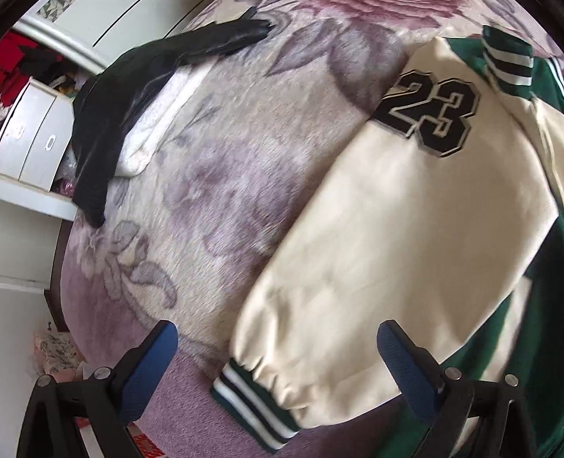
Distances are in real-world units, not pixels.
Now find how far the point at column 339, row 340 is from the point at column 146, row 99. A rough figure will do.
=> 399 mm
How far does the camera sit from the point at column 407, row 198? A rough figure will do.
=> 186 mm
Give the depth of the point at column 339, row 340 relative to the camera. A rough figure will do.
=> 162 mm
I'd like the distance from the camera to the point at column 296, row 205. A rough figure will do.
=> 230 mm
Find out if the point at column 405, row 224 is farther than 300 mm from the camera
=> no
